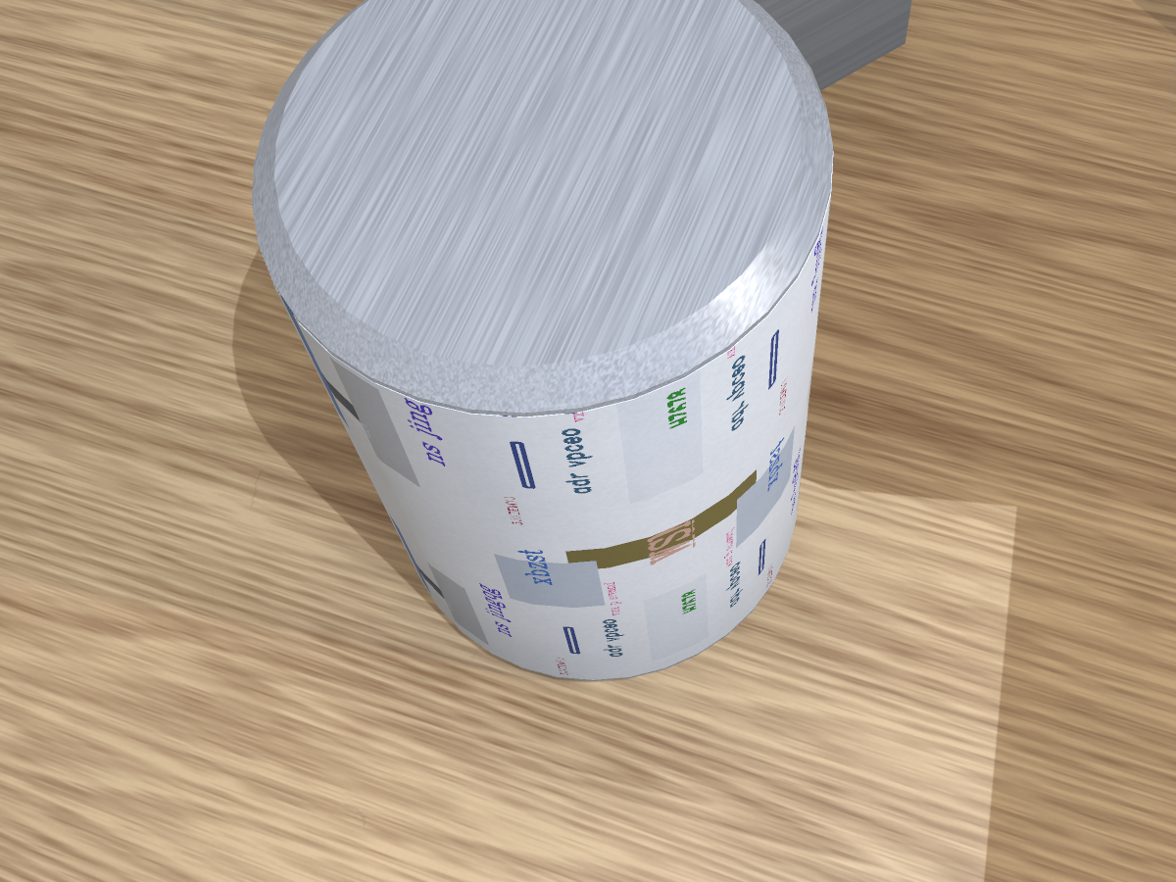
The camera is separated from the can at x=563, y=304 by 7 inches.
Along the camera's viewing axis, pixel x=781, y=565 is 11 inches out.
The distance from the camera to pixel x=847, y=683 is 10 inches.
